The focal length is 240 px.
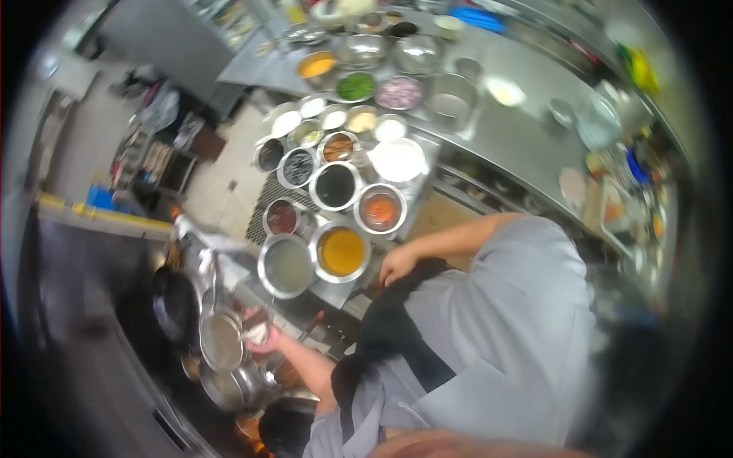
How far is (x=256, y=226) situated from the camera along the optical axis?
1754 mm

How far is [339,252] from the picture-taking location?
1022mm

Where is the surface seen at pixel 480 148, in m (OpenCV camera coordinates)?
(0.436, -0.248, 0.717)

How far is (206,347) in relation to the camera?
2.350 ft

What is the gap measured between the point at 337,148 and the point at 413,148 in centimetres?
29.0

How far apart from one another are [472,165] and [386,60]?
1.966 ft

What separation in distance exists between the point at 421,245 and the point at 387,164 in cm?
28.8

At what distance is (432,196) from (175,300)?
73.41 inches

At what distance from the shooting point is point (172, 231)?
3.308ft

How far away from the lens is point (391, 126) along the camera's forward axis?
2.521 feet

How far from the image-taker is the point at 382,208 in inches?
28.57

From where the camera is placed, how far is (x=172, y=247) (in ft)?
3.365

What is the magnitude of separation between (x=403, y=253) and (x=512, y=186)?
751mm

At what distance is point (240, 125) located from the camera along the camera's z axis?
191.2 cm

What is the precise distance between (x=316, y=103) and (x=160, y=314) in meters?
1.452

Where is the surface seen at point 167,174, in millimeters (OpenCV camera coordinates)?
(-1696, -396, 1563)

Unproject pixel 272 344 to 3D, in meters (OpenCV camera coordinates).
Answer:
(-0.251, 0.373, 0.593)

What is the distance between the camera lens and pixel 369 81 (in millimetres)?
768
